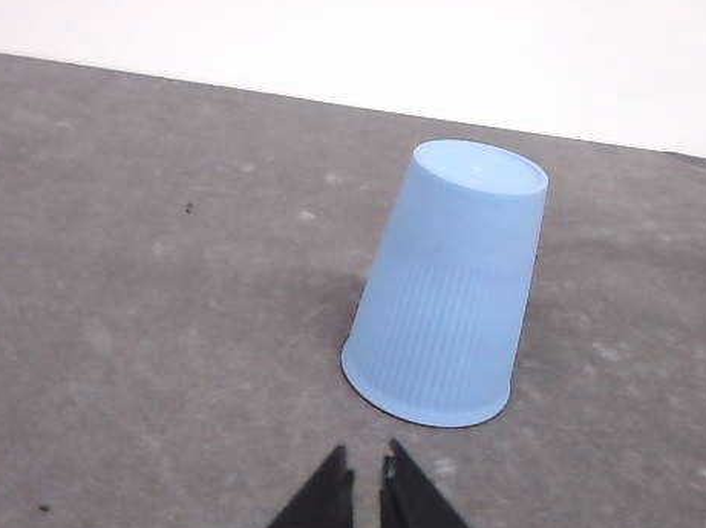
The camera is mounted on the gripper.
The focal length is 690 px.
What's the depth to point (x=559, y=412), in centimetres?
Looking through the camera, point (x=559, y=412) is about 33.3 centimetres away.
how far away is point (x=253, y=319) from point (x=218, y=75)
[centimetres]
Between point (x=218, y=75) and point (x=253, y=319), the distance is 41.1 centimetres.
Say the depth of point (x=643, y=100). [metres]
From where the picture was taken, point (x=643, y=100) is about 0.720 metres away.
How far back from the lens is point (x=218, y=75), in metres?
Measured from the camera, point (x=218, y=75) is 0.702 metres away.
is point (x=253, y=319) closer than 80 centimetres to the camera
Yes.
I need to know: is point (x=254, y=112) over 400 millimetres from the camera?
Yes.
